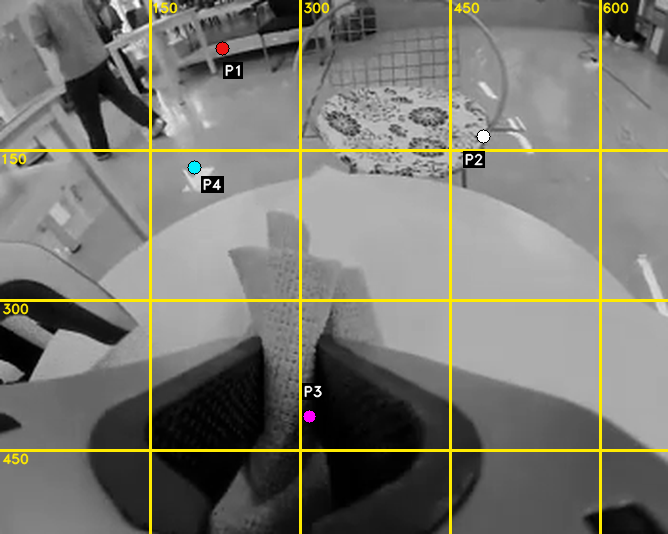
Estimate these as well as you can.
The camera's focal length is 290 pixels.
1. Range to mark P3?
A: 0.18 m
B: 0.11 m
B
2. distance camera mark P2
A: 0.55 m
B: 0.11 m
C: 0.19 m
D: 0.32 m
A
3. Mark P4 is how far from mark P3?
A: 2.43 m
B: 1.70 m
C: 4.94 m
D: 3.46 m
B
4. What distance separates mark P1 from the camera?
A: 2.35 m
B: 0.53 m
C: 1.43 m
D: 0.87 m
A
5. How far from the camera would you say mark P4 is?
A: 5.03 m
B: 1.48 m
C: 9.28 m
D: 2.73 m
B
